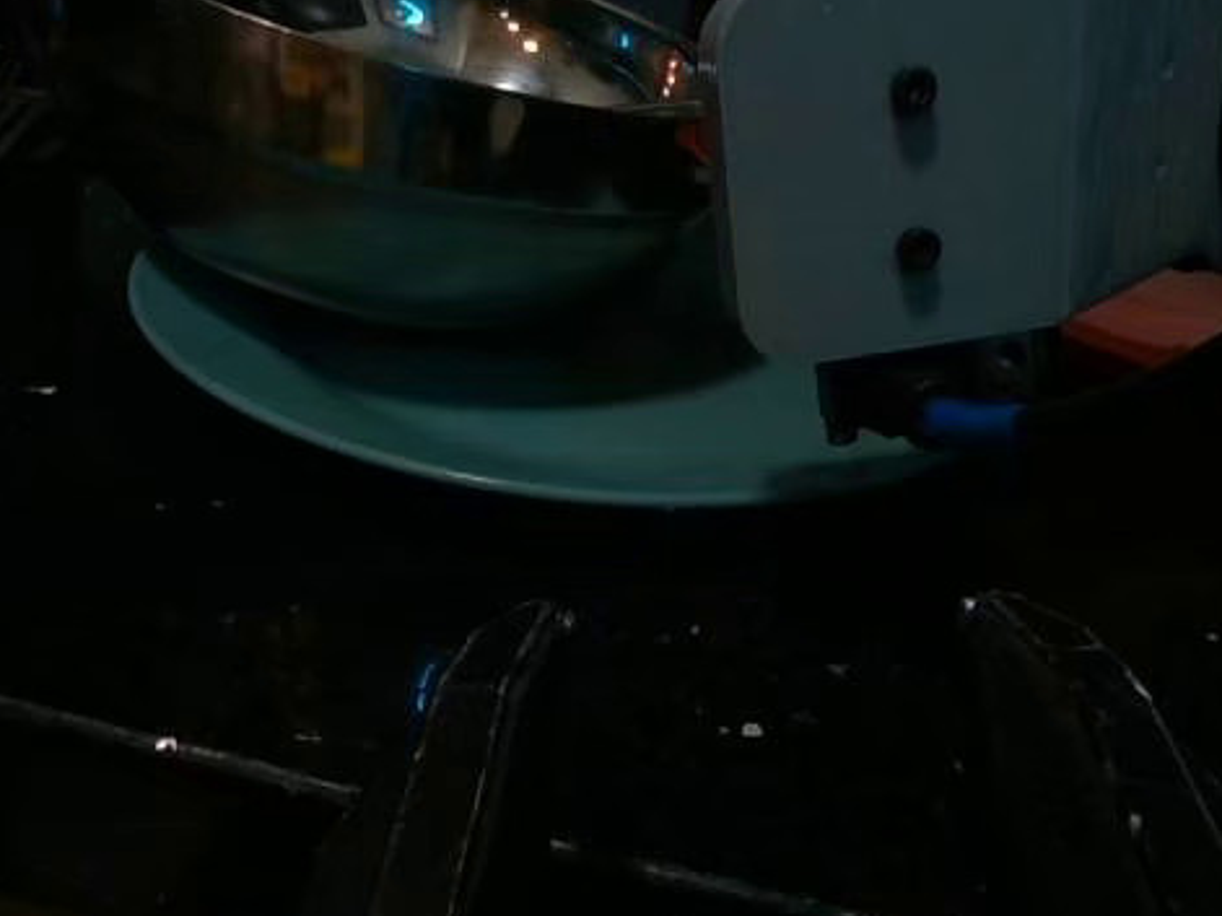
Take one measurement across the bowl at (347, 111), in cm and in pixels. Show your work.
Real span: about 13.2 cm
Edge pixels: (24, 2), (675, 222)
Apparent span = sqrt((675 - 24)^2 + (222 - 2)^2) = 687 px
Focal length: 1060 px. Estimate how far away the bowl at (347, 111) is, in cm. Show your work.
Depth = focal length * real span / apparent span = 1060 * 13.2 / 687 = 20.4 cm
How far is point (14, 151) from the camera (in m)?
0.35
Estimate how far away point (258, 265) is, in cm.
22.3
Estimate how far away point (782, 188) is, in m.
0.13
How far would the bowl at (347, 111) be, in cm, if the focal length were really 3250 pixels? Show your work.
Depth = focal length * real span / apparent span = 3250 * 13.2 / 687 = 62.4 cm
